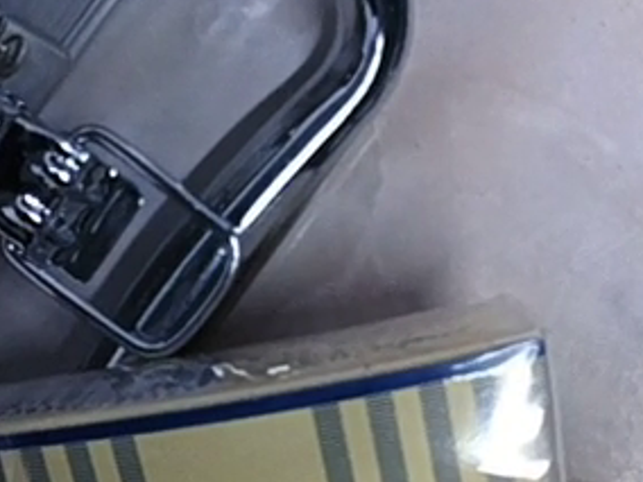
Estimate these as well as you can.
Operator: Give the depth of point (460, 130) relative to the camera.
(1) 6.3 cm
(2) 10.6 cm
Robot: (2) 10.6 cm
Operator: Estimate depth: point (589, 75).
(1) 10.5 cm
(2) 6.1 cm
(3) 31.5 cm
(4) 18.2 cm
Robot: (1) 10.5 cm
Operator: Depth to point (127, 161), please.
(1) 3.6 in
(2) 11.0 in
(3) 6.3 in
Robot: (1) 3.6 in
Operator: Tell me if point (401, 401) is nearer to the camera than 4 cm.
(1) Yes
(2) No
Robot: (2) No
